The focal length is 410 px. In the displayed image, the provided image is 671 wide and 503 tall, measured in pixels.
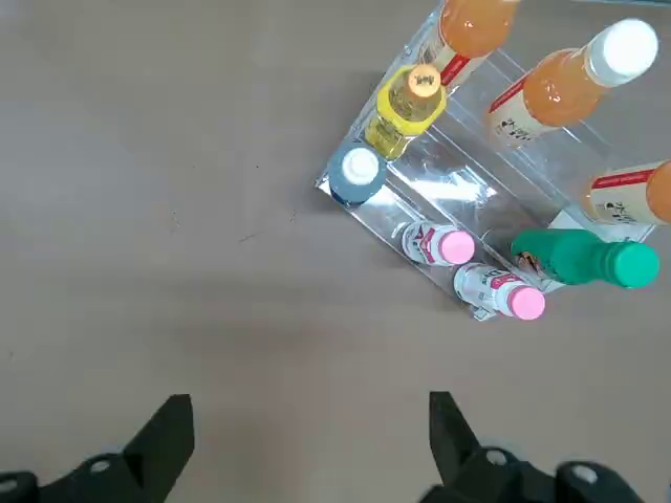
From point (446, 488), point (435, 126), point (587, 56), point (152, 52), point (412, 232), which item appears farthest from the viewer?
point (152, 52)

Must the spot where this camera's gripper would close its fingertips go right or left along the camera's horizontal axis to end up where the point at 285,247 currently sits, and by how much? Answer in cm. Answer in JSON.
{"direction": "left", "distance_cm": 7.5}

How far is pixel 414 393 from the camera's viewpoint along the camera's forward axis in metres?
0.687

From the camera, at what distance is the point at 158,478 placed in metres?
0.114

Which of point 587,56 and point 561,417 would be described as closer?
point 587,56

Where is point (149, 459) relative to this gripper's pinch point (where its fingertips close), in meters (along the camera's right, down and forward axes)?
(-0.042, 0.001, -0.047)

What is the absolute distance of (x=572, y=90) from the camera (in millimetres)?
321

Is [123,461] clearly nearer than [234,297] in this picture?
Yes

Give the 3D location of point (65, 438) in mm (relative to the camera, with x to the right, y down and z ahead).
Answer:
(-459, 314, 681)

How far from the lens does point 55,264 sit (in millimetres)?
664

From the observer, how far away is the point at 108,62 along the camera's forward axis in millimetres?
645

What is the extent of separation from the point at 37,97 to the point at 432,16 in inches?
24.53

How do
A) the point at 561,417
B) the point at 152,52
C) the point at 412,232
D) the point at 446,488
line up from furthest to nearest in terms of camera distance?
the point at 561,417, the point at 152,52, the point at 412,232, the point at 446,488

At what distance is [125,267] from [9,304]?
0.201 meters

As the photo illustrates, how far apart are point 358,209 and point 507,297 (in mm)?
274

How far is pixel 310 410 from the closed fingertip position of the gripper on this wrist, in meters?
0.572

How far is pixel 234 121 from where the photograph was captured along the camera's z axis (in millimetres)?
654

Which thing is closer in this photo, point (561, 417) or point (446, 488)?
point (446, 488)

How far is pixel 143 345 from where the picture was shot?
67.4 cm

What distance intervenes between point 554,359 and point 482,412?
15.0 centimetres

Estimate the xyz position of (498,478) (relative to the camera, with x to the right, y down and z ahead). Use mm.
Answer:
(35, 49, 88)

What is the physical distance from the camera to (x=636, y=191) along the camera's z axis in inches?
15.22

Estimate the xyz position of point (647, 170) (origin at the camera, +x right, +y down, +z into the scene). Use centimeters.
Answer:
(29.8, -8.0, 38.7)

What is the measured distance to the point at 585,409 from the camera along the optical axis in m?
0.692

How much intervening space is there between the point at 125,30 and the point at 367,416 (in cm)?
74.5

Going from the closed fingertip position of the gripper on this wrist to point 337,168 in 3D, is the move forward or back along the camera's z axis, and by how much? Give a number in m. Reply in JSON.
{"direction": "forward", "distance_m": 0.301}

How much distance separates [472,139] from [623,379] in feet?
1.630
